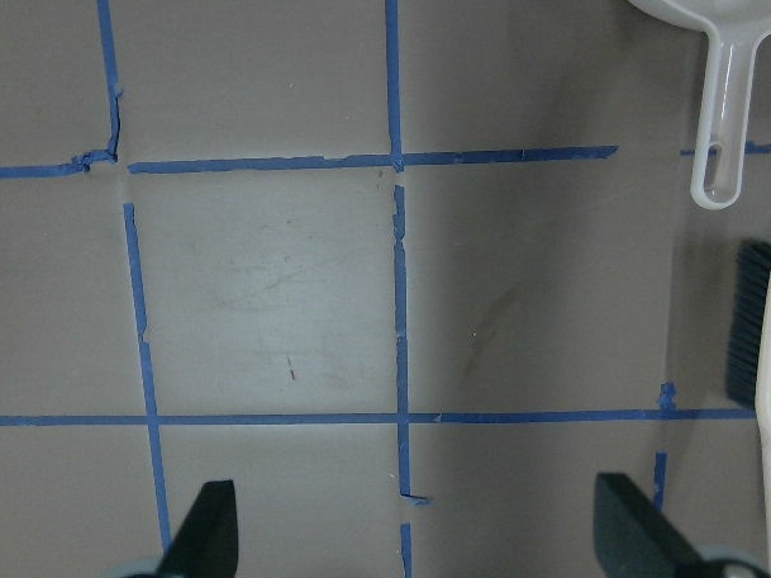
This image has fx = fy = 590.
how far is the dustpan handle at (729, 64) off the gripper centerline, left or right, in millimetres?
right 243
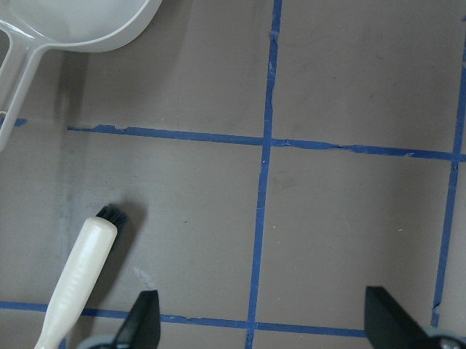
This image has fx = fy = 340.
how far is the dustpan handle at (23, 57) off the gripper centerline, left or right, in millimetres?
left 235
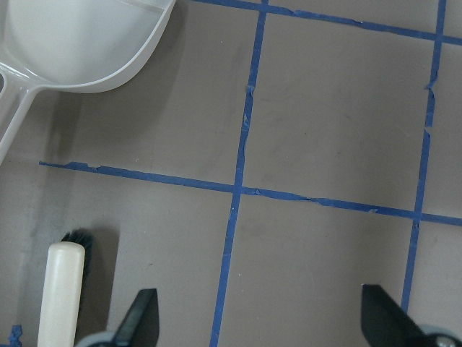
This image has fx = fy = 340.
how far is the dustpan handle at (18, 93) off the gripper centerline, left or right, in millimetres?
left 244
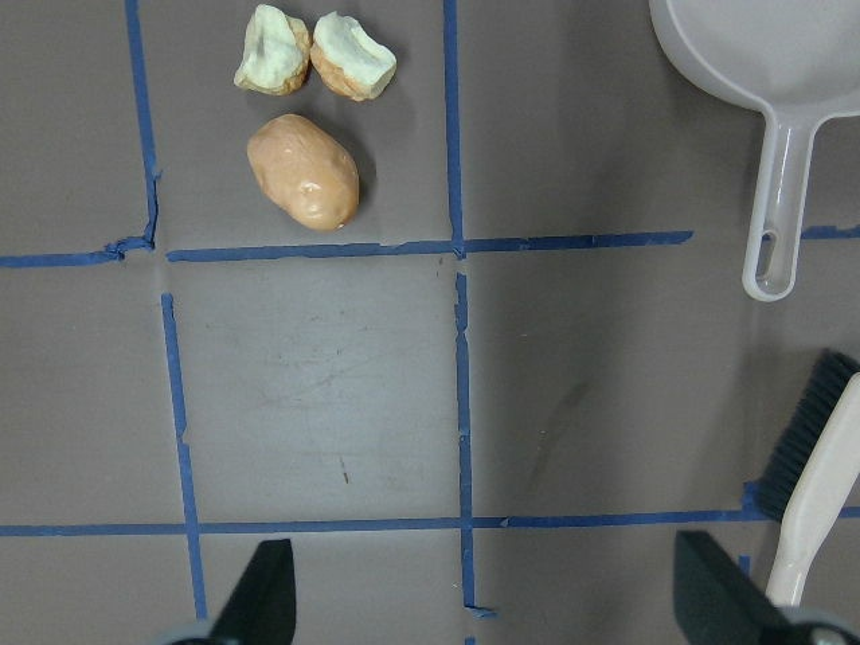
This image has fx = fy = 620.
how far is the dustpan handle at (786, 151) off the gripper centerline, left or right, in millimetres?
right 221
